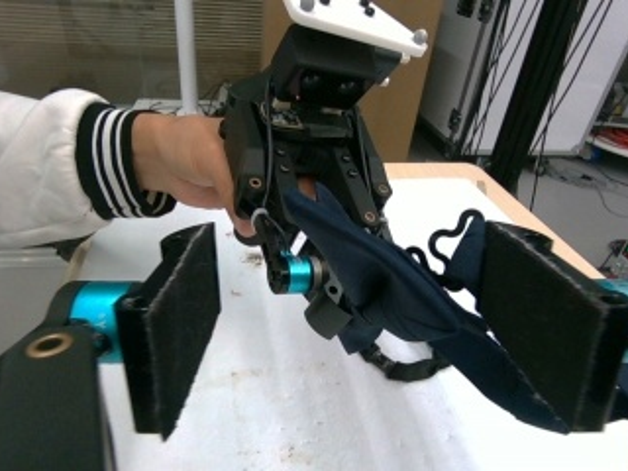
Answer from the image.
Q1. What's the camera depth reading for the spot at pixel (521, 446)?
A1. 30.0 centimetres

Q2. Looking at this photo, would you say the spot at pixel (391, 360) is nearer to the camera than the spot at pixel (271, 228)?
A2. no

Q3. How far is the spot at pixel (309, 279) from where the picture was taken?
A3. 17.1 centimetres

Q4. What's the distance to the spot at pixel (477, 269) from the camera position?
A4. 11.2 centimetres

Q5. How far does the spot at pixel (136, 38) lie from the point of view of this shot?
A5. 239.5 centimetres

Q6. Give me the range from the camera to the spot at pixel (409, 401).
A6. 32.1 centimetres

